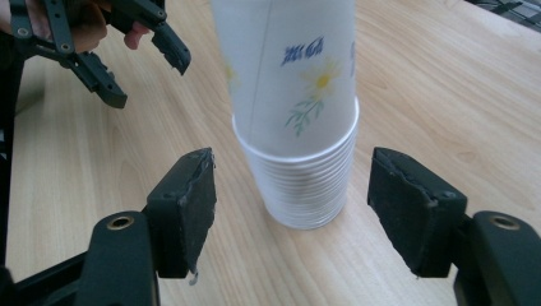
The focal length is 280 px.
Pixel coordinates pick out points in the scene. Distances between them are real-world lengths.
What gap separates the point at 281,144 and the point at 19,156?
366 mm

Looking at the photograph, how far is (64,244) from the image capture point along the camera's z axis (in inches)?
10.07

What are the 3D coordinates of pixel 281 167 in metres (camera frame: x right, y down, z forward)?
(0.007, 0.008, 0.151)

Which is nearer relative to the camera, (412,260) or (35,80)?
(412,260)

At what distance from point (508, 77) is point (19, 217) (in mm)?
522

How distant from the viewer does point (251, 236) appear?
0.757 ft

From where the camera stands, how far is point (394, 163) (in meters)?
0.087

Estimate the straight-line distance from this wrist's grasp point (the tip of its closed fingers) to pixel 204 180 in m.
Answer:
0.039

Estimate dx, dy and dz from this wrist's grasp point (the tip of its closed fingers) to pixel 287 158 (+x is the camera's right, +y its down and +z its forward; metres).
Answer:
(0.001, -0.006, 0.033)

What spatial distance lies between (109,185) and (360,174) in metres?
0.251

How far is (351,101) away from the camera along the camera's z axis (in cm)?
13.7

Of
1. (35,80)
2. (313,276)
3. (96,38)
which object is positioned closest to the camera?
(313,276)

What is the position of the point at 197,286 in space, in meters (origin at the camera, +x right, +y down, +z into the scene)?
(-0.056, 0.104, 0.216)

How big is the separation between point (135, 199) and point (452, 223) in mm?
269

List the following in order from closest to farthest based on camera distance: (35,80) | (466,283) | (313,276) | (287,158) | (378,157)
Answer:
(466,283)
(378,157)
(287,158)
(313,276)
(35,80)

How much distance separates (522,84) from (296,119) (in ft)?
0.943

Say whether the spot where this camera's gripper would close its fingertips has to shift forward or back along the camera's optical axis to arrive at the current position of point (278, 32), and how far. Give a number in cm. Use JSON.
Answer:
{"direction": "back", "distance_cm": 1.7}

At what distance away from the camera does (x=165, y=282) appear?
0.725ft

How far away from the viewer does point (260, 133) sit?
0.137 m

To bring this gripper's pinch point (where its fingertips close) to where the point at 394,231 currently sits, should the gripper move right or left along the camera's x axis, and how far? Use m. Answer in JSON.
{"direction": "right", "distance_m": 0.029}

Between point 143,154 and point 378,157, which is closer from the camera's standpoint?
point 378,157

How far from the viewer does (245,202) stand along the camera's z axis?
0.250m

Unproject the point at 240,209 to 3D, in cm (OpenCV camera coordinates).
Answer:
(-2.6, 5.0, 24.7)

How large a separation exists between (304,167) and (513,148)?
0.697 feet

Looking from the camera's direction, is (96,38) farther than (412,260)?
Yes

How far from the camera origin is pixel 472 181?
226mm

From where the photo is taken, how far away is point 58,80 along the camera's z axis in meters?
0.411
